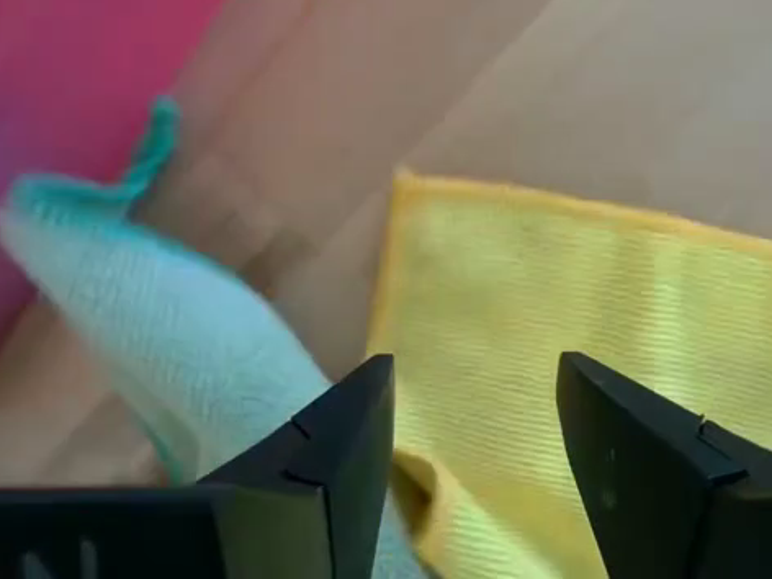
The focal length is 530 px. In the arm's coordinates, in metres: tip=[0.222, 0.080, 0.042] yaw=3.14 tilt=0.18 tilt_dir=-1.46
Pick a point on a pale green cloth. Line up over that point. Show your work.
Pale green cloth: pixel (157, 318)
Spot straight below the gripper: (461, 323)
Offset right in the picture ≈ -0.080 m
Offset up in the picture ≈ 0.008 m
Picture right, in the arm's axes = (cos(yaw), sin(yaw)) = (cos(3.14), sin(3.14)) = (-1.000, 0.002)
Picture up, in the arm's axes = (-sin(yaw), cos(yaw)) = (-0.002, -1.000)
Move = offset right * picture right + offset up * picture up = -0.080 * (-1.000, 0.002) + 0.008 * (-0.002, -1.000) = (0.080, -0.008) m
New position = tip + move = (0.222, 0.080) + (0.080, -0.008) = (0.302, 0.072) m
Distance to move = sqrt(0.080^2 + (-0.008)^2) = 0.080 m
Lined up before moving (within 0.02 m)? 0.080 >= 0.02, so no
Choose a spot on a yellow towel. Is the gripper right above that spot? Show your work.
Yellow towel: pixel (633, 318)
Spot straight below the gripper: (461, 323)
Offset right in the picture ≈ 0.052 m
Offset up in the picture ≈ 0.001 m
Picture right, in the arm's axes = (cos(yaw), sin(yaw)) = (cos(3.14), sin(3.14)) = (-1.000, 0.002)
Picture up, in the arm's axes = (-sin(yaw), cos(yaw)) = (-0.002, -1.000)
Move = offset right * picture right + offset up * picture up = 0.052 * (-1.000, 0.002) + 0.001 * (-0.002, -1.000) = (-0.052, -0.001) m
New position = tip + move = (0.222, 0.080) + (-0.052, -0.001) = (0.170, 0.079) m
Distance to move = sqrt((-0.052)^2 + (-0.001)^2) = 0.052 m
Lined up (within 0.02 m)? 0.052 >= 0.02, so no
